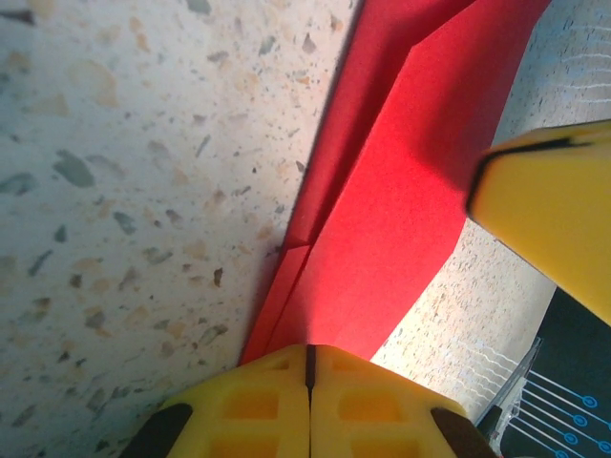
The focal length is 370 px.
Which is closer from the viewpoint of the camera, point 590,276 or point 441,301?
point 590,276

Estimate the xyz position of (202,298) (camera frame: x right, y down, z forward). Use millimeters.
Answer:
(-18, 12, 65)

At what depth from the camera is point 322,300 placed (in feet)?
0.295

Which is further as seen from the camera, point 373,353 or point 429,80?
point 373,353

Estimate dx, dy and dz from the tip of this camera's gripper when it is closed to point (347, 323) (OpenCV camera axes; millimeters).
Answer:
(10, -8, 10)

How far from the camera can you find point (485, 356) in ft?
0.948

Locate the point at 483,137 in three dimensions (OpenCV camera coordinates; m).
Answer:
(0.062, -0.031, 0.128)

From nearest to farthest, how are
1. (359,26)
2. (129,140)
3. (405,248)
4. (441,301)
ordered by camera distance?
1. (129,140)
2. (359,26)
3. (405,248)
4. (441,301)

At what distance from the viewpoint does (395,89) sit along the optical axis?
0.082m

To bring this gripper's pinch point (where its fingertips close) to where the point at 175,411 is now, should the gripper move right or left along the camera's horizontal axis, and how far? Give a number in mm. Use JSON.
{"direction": "left", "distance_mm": 23}

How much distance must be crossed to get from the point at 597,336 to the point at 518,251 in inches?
24.84

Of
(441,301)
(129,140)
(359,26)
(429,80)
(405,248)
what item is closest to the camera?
(129,140)

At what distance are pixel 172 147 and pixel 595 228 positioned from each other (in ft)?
0.241

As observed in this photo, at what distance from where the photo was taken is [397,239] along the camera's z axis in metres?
0.107

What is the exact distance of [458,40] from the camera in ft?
0.305

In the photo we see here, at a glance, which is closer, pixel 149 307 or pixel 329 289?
pixel 149 307

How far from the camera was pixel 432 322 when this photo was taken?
165 millimetres

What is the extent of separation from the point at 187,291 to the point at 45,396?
0.077 feet

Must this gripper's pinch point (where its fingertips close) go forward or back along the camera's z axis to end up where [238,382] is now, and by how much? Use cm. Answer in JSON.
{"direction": "back", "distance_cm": 2.2}

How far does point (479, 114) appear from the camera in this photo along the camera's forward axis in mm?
119

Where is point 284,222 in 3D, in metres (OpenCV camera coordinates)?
(-0.004, -0.001, 0.074)

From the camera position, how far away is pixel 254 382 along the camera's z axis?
2.82 inches

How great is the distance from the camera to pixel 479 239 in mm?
172

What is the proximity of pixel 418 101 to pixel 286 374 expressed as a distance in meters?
0.070

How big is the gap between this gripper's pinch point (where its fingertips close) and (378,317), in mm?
32

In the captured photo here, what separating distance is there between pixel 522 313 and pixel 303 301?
0.346 meters

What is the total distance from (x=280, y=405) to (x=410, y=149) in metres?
0.067
